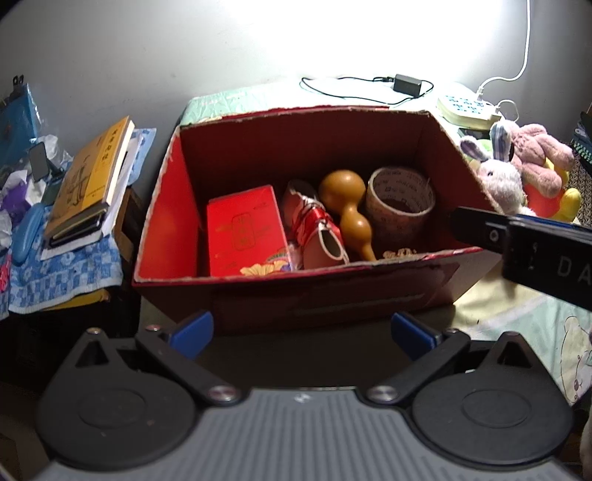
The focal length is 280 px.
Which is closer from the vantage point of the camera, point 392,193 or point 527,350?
point 527,350

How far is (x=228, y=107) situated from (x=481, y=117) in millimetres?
520

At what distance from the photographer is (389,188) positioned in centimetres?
35.5

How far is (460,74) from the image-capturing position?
1.949ft

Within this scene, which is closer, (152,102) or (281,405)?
(281,405)

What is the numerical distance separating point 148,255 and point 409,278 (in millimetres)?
199

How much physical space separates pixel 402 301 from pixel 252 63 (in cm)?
55.5

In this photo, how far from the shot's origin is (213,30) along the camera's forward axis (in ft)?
1.349

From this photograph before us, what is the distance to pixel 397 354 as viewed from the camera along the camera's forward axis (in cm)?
26.5

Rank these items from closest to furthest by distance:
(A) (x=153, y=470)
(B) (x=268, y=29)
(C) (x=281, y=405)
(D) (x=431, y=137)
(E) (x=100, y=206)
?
1. (A) (x=153, y=470)
2. (C) (x=281, y=405)
3. (D) (x=431, y=137)
4. (E) (x=100, y=206)
5. (B) (x=268, y=29)

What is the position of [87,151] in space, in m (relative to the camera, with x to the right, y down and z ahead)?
(-0.419, -0.200, 0.396)

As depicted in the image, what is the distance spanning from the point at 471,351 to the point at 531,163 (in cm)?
38.2

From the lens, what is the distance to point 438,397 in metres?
0.059

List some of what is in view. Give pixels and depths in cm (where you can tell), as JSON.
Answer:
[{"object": "smooth polished gourd", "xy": [346, 207], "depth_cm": 31.6}, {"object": "glossy red carton", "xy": [244, 229], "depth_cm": 29.0}, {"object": "paper-cored tape roll", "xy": [400, 202]}, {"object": "cardboard box", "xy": [178, 237], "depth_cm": 25.8}]

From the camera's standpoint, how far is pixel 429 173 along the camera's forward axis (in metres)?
0.316

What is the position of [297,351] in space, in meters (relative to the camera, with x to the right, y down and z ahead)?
(-0.011, 0.092, 0.271)

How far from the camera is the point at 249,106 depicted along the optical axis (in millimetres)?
497

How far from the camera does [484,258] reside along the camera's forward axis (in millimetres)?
203
